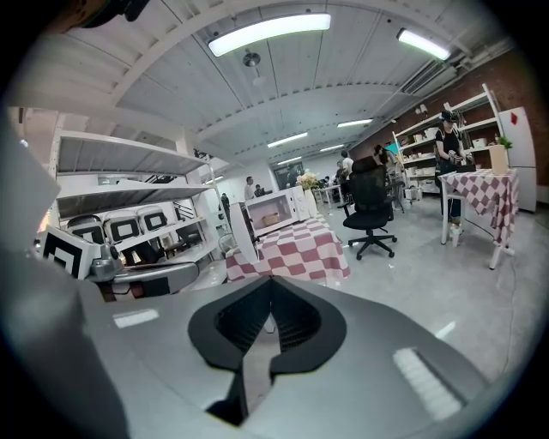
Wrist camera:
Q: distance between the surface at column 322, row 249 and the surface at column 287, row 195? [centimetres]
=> 44.4 cm
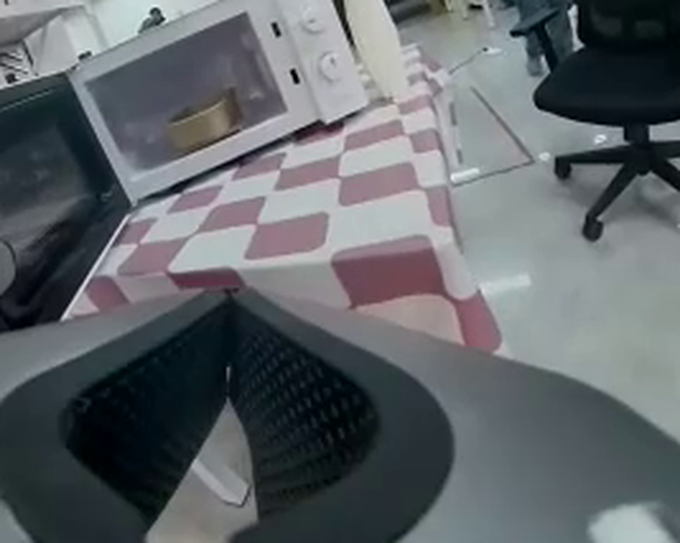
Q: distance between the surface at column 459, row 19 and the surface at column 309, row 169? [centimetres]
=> 504.7 cm
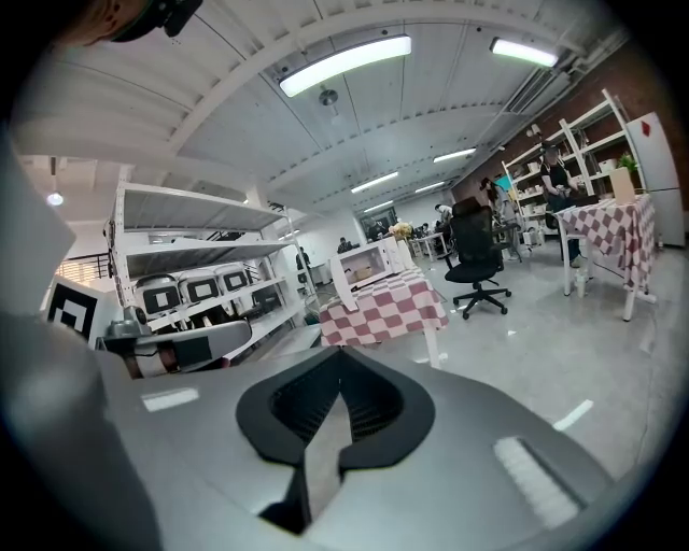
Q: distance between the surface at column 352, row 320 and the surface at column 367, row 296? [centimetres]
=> 16.0 cm
